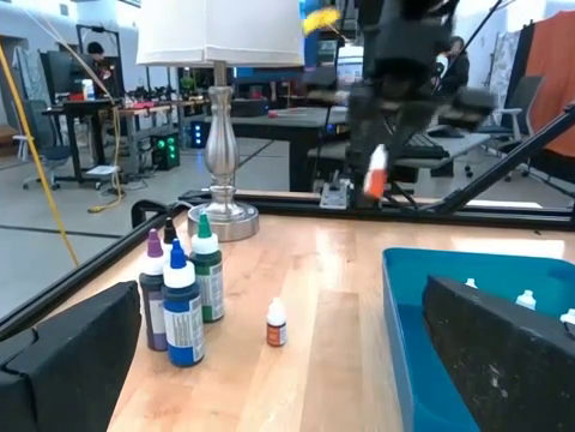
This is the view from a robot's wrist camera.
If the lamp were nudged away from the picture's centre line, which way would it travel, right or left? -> left
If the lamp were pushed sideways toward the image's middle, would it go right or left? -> right
